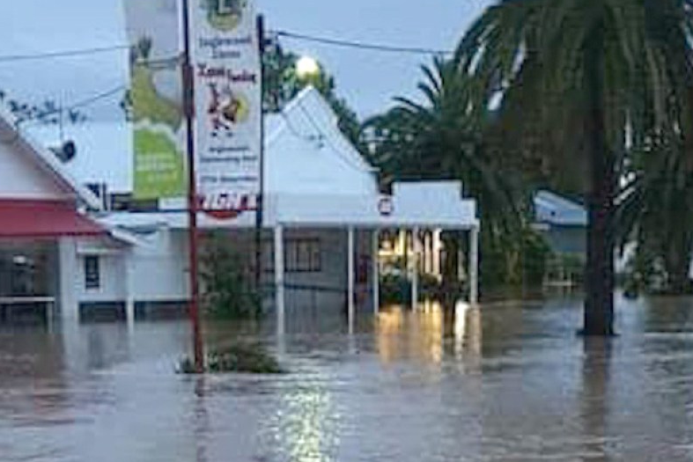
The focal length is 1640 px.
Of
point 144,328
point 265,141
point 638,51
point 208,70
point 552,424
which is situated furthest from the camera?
point 265,141

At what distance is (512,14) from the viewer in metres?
33.2

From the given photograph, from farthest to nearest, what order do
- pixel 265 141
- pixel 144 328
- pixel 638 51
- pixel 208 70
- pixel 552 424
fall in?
pixel 265 141, pixel 144 328, pixel 638 51, pixel 208 70, pixel 552 424

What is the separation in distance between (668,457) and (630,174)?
129 ft

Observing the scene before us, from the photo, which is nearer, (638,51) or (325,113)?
(638,51)

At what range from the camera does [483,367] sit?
997 inches

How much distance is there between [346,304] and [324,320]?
6.57 meters

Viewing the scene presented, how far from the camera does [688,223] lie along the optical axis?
181 ft

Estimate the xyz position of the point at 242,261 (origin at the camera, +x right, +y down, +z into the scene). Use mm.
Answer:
(-2953, 875, 46850)

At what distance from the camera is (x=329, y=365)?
1007 inches

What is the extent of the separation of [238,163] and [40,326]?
675 inches

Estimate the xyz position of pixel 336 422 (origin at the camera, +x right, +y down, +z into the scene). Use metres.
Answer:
(-0.10, 2.03, 17.38)

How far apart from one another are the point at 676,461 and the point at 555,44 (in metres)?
18.5

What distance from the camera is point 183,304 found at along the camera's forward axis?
158 ft

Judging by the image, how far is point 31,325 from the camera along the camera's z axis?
133 ft

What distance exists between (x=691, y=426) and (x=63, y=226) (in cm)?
2552

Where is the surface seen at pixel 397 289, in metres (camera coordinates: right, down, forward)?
(1.65, 1.90, 52.76)

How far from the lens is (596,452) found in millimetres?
15063

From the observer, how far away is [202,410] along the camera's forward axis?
61.5 ft

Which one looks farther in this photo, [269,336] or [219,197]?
[269,336]

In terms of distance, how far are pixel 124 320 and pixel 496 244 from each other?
1945 cm

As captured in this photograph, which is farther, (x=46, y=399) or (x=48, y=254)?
(x=48, y=254)

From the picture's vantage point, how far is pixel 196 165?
78.7 feet
